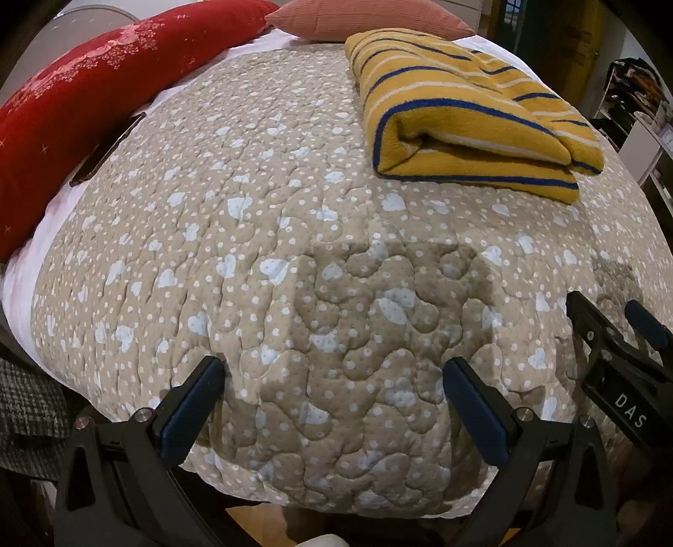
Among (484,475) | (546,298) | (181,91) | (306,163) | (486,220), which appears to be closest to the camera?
(484,475)

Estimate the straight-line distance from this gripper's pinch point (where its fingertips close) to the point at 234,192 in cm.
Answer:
11.1

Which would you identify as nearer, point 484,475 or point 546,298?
point 484,475

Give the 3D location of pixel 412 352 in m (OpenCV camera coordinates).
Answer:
(0.032, 0.029, 0.102)

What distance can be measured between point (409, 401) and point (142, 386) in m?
0.125

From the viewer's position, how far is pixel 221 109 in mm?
221

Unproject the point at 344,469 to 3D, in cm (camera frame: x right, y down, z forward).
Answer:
(0.4, 7.7, 8.6)

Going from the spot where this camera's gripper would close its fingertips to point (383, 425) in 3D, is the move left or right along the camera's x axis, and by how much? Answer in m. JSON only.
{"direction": "right", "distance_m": 0.020}

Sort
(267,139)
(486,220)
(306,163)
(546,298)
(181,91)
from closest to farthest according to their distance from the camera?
(546,298) → (486,220) → (306,163) → (267,139) → (181,91)

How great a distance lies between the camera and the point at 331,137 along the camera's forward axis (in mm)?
169

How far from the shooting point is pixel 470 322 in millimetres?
105

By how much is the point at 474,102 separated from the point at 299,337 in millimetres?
147

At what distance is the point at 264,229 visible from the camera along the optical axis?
0.130 m

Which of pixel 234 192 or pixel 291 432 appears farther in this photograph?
pixel 234 192

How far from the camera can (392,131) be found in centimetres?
11.2

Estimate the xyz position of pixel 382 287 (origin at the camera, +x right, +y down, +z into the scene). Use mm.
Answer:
(21, 2, 114)

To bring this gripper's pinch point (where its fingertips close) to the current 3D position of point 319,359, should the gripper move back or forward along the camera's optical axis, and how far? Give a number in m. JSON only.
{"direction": "back", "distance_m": 0.028}

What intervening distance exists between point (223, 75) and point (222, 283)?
15.31 inches

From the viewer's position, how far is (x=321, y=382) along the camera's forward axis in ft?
0.323

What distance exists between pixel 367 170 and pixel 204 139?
0.158 m

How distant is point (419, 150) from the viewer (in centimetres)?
12.8

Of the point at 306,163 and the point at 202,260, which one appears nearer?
the point at 202,260

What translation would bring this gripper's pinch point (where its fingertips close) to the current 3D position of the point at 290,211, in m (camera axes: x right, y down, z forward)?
(-0.023, -0.073, 0.004)

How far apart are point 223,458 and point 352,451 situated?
5.6 centimetres

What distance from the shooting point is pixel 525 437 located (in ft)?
0.161

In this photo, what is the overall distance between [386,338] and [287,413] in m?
0.051

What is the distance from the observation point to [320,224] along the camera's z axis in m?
0.130
